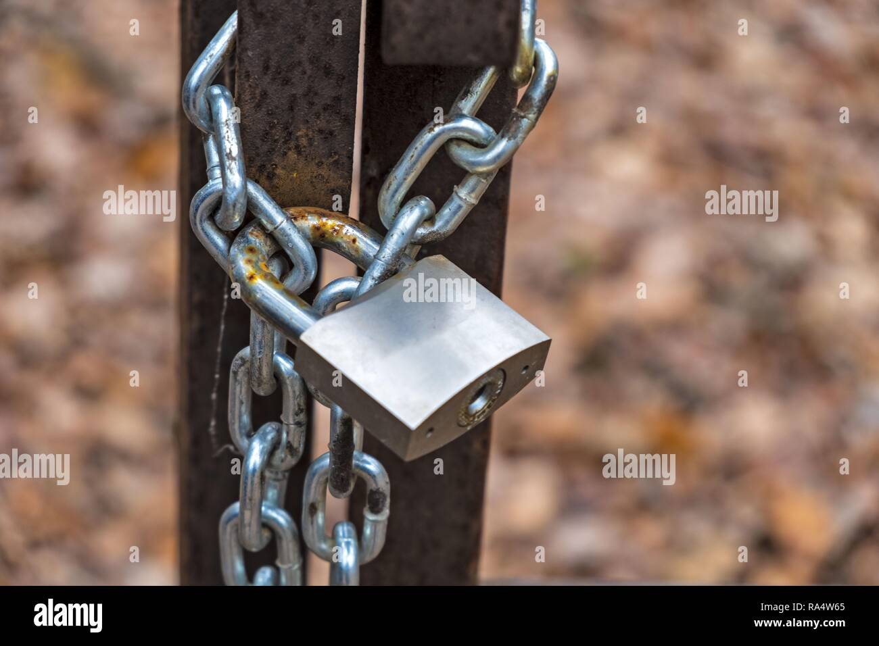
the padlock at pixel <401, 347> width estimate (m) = 0.043
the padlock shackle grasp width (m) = 0.034
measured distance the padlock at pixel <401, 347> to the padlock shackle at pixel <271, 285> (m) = 0.033
